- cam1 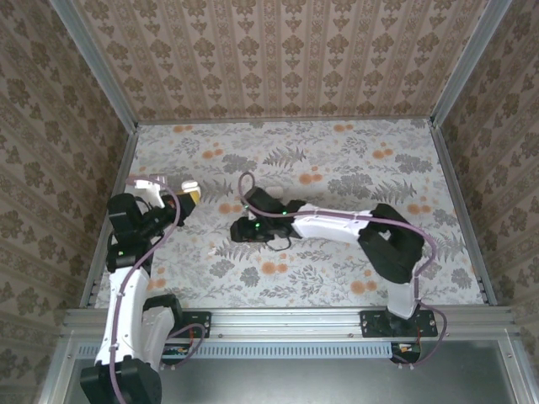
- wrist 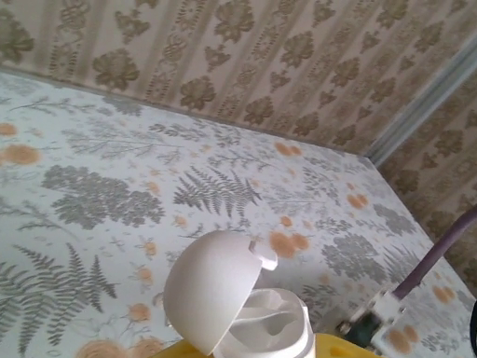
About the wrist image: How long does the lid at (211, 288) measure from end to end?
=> 24mm
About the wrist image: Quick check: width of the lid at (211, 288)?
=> 16mm
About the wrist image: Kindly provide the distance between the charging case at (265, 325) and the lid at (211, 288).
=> 15mm
